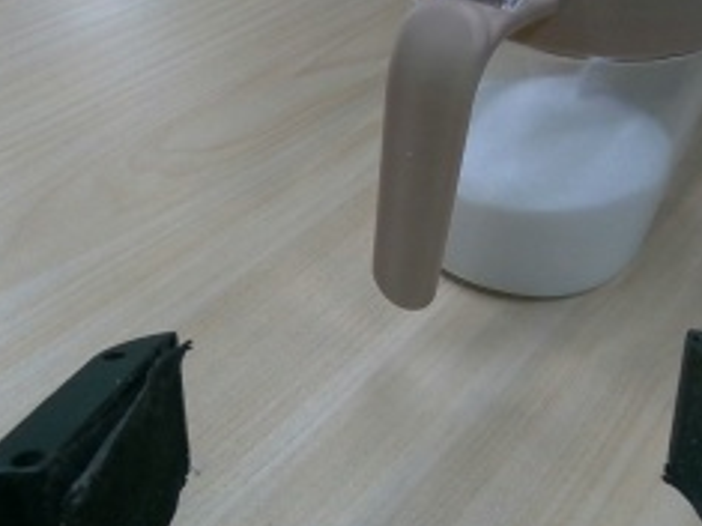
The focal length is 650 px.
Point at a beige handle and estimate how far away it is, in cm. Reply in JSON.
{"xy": [455, 28], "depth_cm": 11.5}
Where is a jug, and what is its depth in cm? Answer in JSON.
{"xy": [610, 31], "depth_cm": 12.6}
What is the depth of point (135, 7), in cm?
30.4
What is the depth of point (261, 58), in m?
0.28
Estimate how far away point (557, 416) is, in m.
0.17
